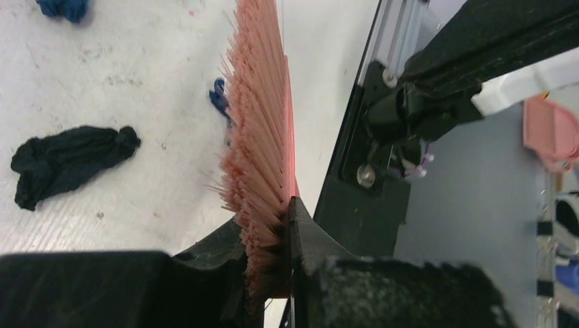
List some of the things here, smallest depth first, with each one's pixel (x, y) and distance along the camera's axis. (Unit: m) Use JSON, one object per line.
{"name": "black cloth", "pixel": [50, 166], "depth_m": 0.215}
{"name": "pink plastic basket", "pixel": [551, 130], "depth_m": 0.652}

